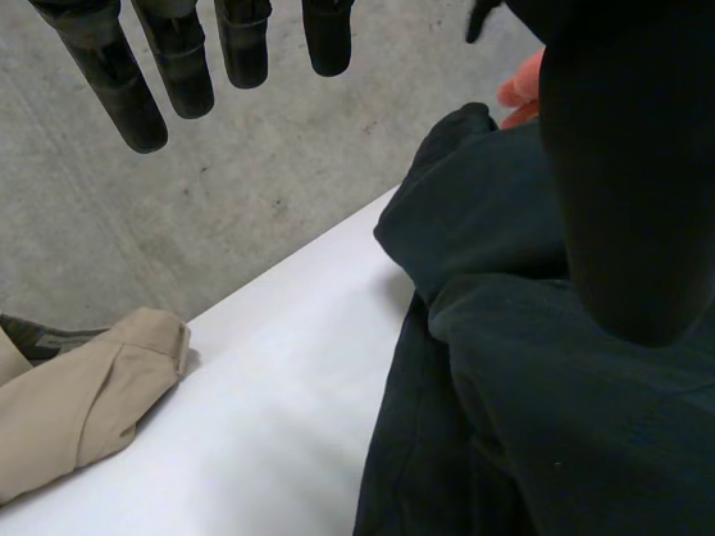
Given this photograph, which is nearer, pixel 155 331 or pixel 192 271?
pixel 155 331

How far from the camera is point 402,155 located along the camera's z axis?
0.867 metres

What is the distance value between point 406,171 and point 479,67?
26.7 cm

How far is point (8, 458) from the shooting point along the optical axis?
389 millimetres

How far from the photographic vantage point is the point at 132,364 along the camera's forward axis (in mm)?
438

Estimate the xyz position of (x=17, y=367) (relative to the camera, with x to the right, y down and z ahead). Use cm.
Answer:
(-29.9, 8.8, 43.1)

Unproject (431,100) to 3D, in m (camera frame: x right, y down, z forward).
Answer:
(0.130, -0.296, 0.889)

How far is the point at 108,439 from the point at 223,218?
1.178ft

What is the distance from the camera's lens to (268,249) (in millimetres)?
740

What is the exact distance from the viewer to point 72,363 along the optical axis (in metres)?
0.424

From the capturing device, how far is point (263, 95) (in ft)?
2.327

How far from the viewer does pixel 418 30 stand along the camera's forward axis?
854mm

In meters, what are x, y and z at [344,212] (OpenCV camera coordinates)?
(-0.022, -0.090, 0.809)

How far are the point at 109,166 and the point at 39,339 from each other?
0.233 m

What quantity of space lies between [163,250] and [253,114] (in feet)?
0.746

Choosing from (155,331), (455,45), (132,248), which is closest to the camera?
(155,331)

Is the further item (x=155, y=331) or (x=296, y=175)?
(x=296, y=175)

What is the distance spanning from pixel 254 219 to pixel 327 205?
126 mm

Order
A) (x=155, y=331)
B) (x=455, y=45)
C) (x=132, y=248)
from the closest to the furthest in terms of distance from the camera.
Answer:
(x=155, y=331) < (x=132, y=248) < (x=455, y=45)

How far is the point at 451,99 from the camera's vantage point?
0.917m

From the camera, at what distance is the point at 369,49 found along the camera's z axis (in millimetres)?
804

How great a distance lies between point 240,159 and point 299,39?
8.04 inches
